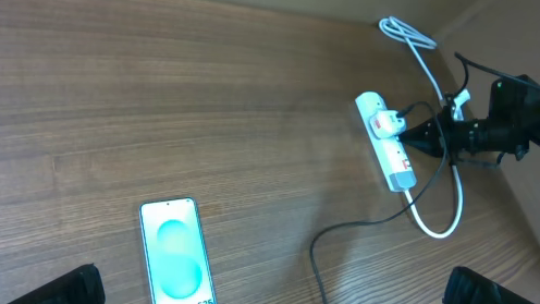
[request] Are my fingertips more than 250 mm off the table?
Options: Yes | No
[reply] Yes
